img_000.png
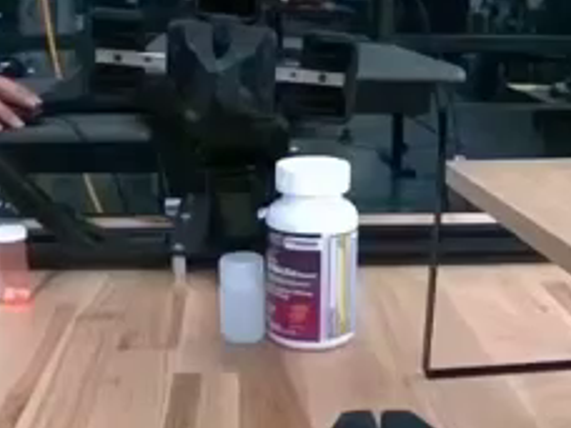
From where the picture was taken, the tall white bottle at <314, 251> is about 56 centimetres away.
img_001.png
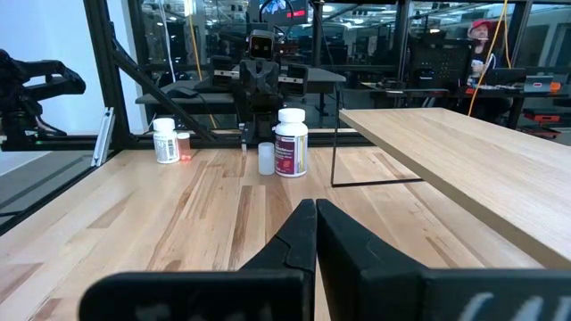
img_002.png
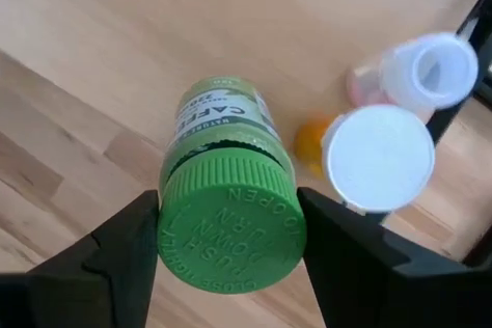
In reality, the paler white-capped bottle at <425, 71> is 3 centimetres wide.
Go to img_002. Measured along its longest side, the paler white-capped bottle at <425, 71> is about 7 centimetres.
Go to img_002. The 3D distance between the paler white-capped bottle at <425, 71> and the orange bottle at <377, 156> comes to 4 centimetres.
